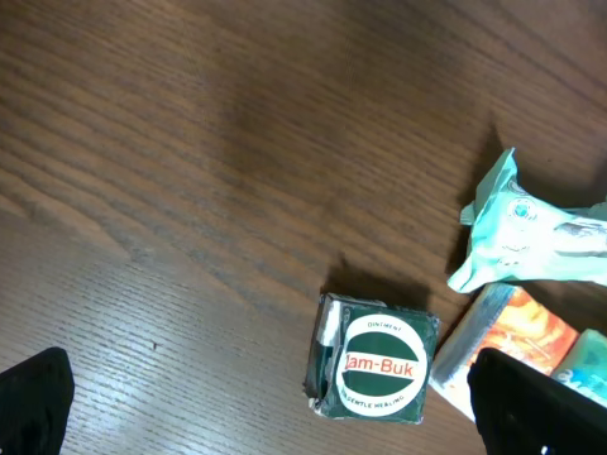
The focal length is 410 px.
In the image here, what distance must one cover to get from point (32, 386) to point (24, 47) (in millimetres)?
211

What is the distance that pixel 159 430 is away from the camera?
231mm

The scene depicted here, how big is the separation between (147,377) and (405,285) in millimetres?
161

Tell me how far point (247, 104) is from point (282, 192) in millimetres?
54

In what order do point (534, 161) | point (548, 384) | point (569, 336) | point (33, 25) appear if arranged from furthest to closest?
point (534, 161)
point (569, 336)
point (33, 25)
point (548, 384)

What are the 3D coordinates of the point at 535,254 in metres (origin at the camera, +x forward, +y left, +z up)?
(0.227, -0.122, -0.014)

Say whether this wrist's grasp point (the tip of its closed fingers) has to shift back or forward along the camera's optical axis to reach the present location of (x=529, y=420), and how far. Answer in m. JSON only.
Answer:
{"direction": "back", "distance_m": 0.019}

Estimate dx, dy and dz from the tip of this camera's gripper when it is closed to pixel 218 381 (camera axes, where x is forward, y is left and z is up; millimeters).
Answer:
(141, 41, -56)

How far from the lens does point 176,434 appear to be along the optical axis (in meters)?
0.23

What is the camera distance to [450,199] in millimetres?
255

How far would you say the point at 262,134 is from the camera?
0.23 meters

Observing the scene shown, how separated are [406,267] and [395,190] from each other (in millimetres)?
47

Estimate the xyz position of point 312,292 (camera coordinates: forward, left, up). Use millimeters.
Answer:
(243, -5, -38)

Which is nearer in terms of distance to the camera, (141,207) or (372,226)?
(141,207)

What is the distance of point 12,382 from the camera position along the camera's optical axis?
0.233 feet

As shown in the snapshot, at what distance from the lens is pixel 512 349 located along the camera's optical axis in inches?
9.11

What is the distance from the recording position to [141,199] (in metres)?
0.22

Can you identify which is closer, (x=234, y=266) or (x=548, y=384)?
(x=548, y=384)

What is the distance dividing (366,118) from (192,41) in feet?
0.35

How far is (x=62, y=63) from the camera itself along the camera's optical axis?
0.701 feet

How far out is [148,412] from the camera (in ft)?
0.75

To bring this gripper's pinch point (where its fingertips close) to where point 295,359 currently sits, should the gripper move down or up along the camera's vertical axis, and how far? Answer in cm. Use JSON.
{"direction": "down", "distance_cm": 4.4}

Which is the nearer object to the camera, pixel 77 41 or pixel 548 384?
pixel 548 384

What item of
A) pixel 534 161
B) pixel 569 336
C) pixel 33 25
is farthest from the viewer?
pixel 534 161

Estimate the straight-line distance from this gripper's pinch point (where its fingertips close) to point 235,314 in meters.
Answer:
0.14

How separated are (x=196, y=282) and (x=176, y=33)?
141 mm

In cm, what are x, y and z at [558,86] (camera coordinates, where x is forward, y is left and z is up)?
(26.4, -15.5, 8.6)
